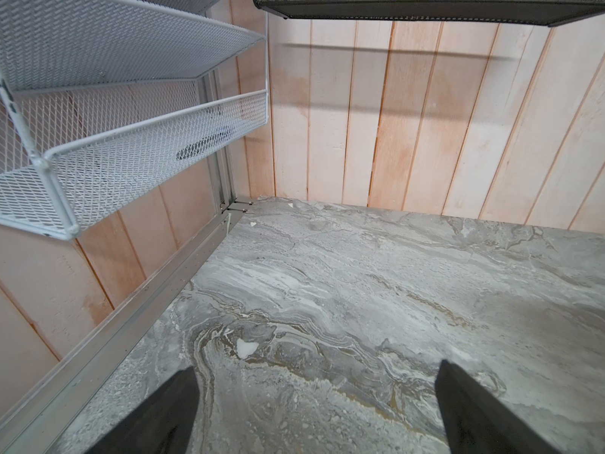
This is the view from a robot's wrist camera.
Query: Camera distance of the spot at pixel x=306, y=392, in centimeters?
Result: 20.3 centimeters
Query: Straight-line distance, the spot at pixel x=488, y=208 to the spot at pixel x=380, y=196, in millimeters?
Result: 186 millimeters
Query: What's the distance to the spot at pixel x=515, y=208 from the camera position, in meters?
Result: 0.415 meters
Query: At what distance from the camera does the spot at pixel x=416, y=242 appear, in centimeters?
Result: 36.4 centimeters
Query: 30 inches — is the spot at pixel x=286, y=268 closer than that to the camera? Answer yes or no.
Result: yes
